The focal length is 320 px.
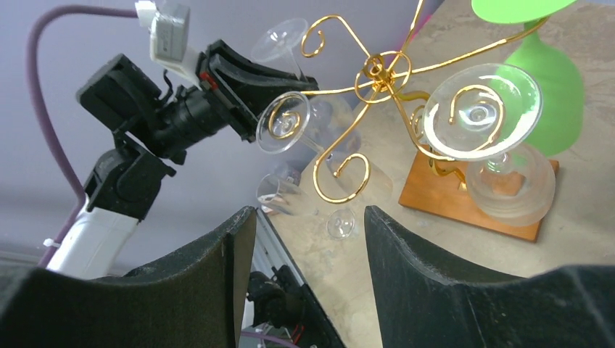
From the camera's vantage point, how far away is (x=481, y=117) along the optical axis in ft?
0.66

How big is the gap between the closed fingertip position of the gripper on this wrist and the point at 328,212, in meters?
0.54

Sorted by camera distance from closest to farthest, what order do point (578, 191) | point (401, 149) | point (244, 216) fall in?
point (244, 216), point (578, 191), point (401, 149)

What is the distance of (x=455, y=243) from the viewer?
19.80 inches

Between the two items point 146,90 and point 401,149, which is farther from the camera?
point 401,149

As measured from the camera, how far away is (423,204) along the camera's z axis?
1.768ft

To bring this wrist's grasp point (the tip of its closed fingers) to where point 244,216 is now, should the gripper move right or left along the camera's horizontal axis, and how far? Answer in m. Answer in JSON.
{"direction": "left", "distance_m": 0.026}

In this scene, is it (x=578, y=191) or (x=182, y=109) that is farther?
(x=578, y=191)

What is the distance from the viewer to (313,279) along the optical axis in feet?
2.11

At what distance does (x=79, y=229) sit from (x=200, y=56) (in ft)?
0.73

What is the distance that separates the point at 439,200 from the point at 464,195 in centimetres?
3.9

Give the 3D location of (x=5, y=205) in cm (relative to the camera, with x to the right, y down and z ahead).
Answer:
(-54.3, 4.6, 55.0)

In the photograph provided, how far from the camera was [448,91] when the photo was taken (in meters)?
0.22

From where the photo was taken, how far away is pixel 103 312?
46 mm

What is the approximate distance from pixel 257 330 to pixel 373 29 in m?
0.69

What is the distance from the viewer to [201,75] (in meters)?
0.31

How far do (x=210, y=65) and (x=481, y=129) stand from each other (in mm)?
251

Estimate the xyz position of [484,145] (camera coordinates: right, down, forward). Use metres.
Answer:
(0.104, -0.021, 0.191)

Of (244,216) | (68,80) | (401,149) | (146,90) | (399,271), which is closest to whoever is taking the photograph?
(399,271)

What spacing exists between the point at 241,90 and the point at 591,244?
470 mm

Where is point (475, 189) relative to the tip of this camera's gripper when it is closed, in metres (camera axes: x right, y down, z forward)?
(0.150, -0.006, 0.137)

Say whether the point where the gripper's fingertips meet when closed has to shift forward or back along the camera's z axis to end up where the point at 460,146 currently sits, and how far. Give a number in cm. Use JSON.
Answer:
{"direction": "forward", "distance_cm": 5.1}

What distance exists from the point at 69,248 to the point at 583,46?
75.8cm

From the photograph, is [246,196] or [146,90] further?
[246,196]

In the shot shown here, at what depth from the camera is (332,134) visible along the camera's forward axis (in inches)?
12.71

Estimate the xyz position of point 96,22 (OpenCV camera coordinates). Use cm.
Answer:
(-33.3, -24.1, 47.7)

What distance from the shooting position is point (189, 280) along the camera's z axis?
6.9cm
